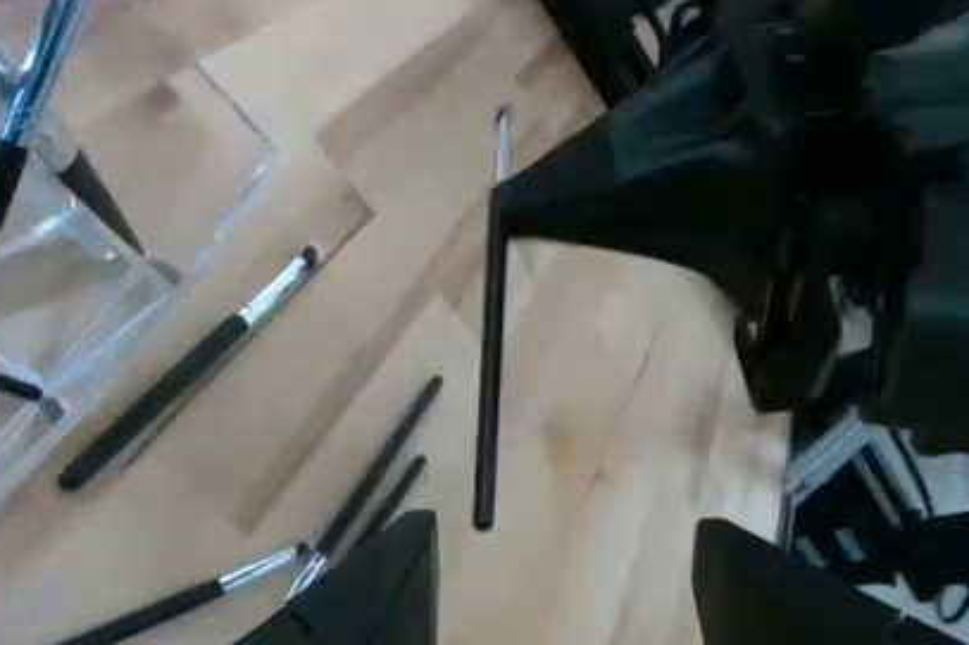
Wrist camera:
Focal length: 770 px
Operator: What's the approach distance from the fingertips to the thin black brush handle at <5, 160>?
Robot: I'd say 0.059 meters.
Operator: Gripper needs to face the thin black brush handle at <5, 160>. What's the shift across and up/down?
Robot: The offset is 0.107 meters to the left and 0.051 meters up.
